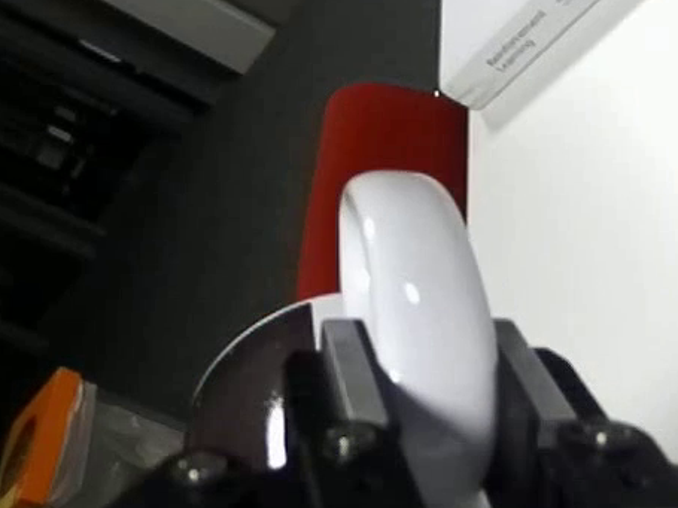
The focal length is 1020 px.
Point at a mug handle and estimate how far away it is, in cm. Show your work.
Location: (409, 267)
Edge pixels: (375, 351), (491, 316)
Apparent span = sqrt((491 - 375)**2 + (351 - 316)**2) = 121 px
Actual span ~ 1.9 cm
Distance from the camera = focal length * actual span / apparent span = 1020 * 1.9 / 121 = 16.0 cm
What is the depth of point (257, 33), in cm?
459.1
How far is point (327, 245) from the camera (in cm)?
91.7
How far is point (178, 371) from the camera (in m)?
3.801
